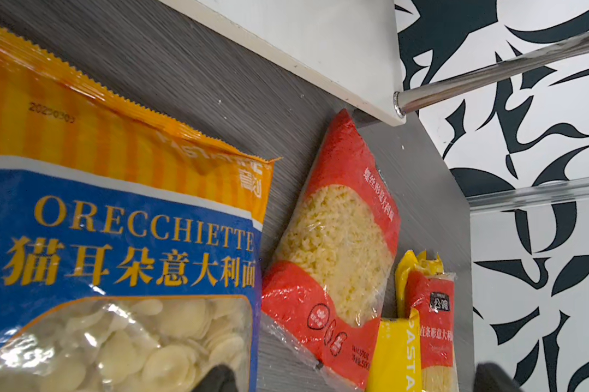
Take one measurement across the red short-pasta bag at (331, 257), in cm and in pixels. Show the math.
Actual size ≈ 21.0 cm
Opposite edges: (309, 358), (359, 134)
Size in pixels = √((359 − 309)² + (358 − 134)²) = 230 px
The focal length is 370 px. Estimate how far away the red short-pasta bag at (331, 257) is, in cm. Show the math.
Depth = focal length × actual size / size in pixels = 370 × 21.0 / 230 = 33.8 cm
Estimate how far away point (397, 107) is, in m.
0.43
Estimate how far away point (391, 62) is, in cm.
44.5
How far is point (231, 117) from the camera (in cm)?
29.9
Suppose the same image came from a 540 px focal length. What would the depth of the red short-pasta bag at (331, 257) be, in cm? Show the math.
Depth = focal length × actual size / size in pixels = 540 × 21.0 / 230 = 49.3 cm
